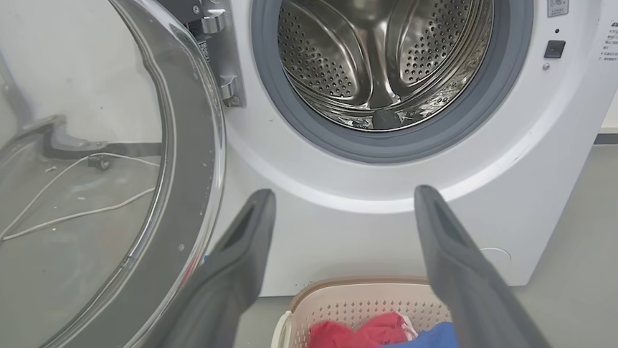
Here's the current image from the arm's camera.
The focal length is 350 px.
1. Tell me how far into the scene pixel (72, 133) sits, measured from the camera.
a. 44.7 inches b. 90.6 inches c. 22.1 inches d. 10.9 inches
d
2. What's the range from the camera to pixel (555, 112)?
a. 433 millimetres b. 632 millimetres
a
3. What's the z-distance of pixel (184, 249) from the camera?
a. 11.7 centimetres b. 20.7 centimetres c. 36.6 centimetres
c
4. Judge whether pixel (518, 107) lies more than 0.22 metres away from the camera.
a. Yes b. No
a
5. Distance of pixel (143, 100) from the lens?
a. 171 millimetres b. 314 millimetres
b
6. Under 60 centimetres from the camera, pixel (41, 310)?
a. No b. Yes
b
